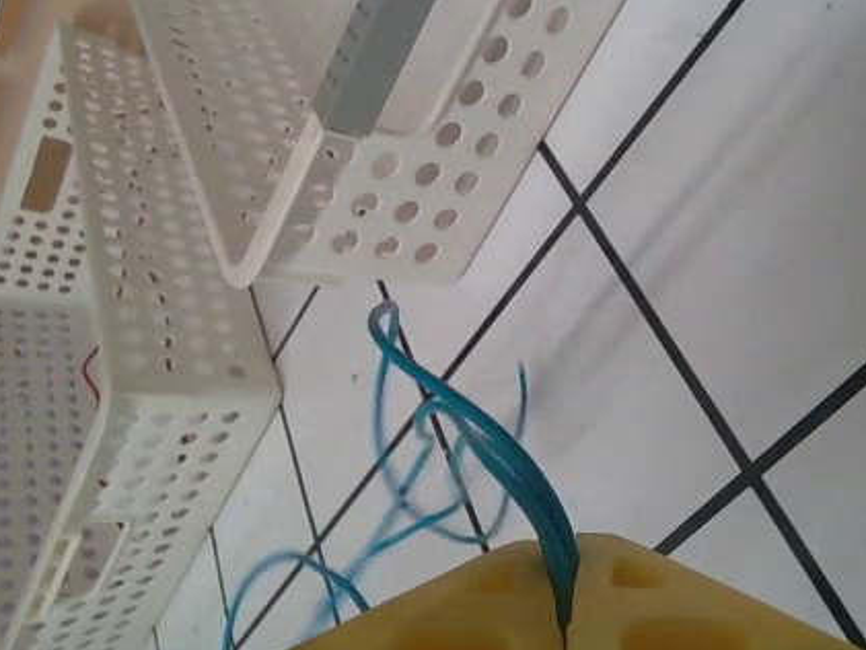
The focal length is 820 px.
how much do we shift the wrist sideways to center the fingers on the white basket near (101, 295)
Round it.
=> left 8 inches
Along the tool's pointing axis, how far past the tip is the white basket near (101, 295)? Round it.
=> 10 inches
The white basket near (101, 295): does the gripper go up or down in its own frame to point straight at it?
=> down
